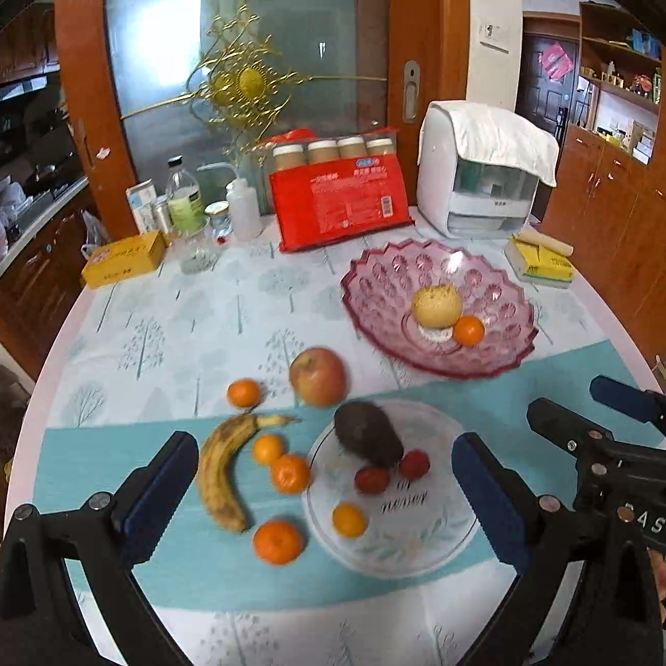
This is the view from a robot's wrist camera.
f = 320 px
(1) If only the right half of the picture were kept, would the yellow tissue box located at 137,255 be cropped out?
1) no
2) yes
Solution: 2) yes
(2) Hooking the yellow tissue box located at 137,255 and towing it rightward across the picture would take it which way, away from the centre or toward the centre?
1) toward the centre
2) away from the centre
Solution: 1) toward the centre
